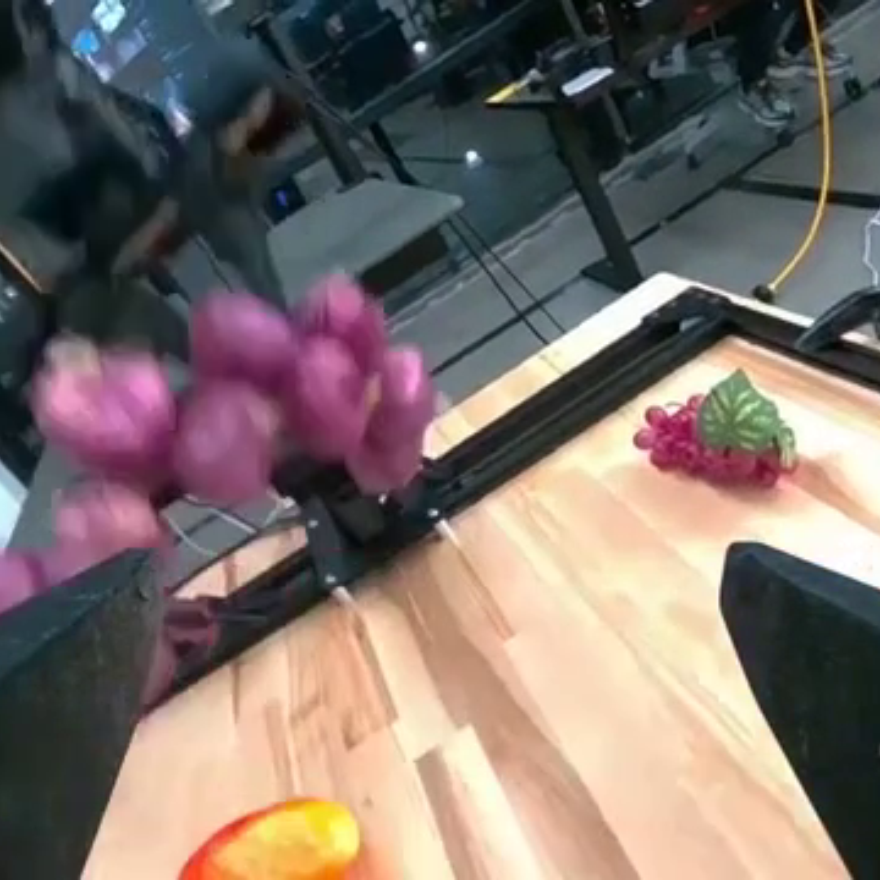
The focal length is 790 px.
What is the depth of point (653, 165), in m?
3.673
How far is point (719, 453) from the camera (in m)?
0.529
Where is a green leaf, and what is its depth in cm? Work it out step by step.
Location: (737, 419)
Opposite edges: (708, 394), (763, 449)
Size in pixels = √((763 - 708)² + (449 - 394)²) = 78 px
Physical size ≈ 4.9 cm
Depth = focal length × physical size / size in pixels = 790 × 4.9 / 78 = 49.6 cm
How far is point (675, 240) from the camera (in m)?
3.030
